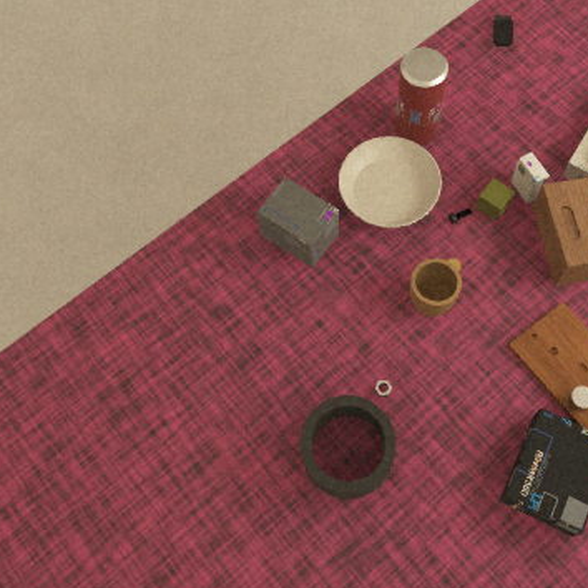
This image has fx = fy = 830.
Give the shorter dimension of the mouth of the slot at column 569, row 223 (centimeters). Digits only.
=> 1.5
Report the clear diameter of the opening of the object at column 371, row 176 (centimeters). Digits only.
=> 11.9
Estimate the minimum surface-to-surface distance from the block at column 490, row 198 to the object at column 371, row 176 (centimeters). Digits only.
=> 4.5
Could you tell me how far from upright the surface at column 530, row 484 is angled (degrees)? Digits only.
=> 90
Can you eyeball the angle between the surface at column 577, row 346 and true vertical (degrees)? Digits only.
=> 90
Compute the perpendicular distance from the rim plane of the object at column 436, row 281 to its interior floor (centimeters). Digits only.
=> 4.3
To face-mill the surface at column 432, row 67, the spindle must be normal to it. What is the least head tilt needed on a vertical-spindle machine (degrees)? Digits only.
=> 0
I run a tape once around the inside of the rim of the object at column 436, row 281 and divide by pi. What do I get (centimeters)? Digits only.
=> 4.6
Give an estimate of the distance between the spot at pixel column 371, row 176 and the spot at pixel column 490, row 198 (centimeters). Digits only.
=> 14.7
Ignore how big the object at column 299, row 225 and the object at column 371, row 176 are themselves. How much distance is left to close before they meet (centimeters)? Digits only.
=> 2.2
